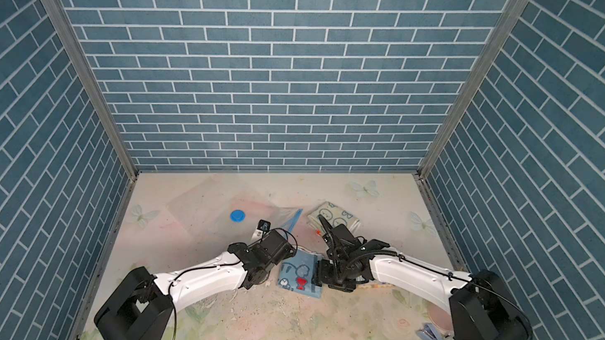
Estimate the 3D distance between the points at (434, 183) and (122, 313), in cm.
118.0
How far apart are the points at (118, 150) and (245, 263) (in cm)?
82.8
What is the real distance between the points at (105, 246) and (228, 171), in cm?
52.8
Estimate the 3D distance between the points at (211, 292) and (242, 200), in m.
0.613
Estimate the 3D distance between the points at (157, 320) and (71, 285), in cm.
61.7
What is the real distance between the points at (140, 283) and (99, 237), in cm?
69.0
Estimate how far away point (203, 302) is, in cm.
89.7
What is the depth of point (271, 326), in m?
0.851
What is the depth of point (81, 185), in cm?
92.5
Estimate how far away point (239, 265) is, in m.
0.592
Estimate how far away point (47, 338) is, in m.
0.786
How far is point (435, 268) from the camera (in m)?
0.537
